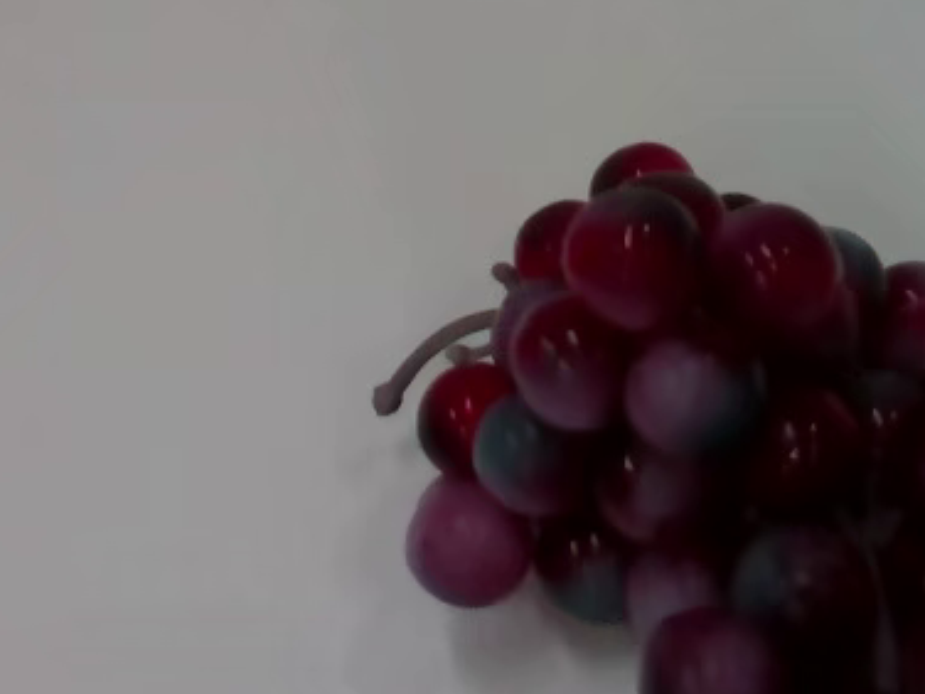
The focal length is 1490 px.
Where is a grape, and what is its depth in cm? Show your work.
Position in the image: (790, 468)
Edges: (763, 432), (849, 475)
Apparent size = √((849 − 763)² + (475 − 432)²) = 96 px
Actual size ≈ 1.1 cm
Depth = focal length × actual size / apparent size = 1490 × 1.1 / 96 = 17.1 cm
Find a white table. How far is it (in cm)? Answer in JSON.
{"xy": [129, 318], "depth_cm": 26.4}
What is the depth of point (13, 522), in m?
0.24
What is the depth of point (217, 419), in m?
0.24
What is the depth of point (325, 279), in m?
0.26
